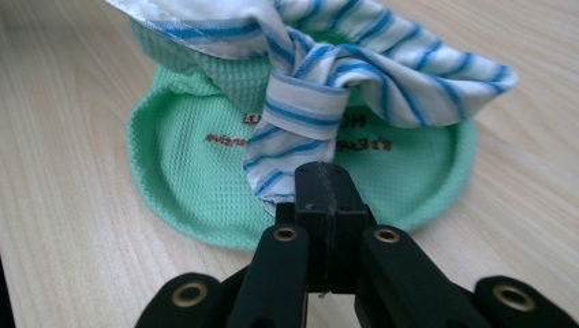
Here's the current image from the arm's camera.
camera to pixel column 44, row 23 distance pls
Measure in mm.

About 241 mm

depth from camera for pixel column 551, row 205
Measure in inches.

About 5.3 in

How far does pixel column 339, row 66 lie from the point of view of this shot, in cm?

About 12.2 cm

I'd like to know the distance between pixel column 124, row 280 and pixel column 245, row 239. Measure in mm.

About 59 mm

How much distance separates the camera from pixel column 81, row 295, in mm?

About 134 mm

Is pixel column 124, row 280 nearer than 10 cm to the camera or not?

No

